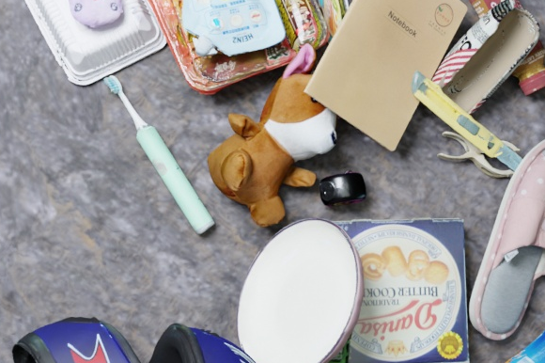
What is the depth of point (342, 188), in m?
1.044
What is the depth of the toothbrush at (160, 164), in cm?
105.5
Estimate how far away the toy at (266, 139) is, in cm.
103.3
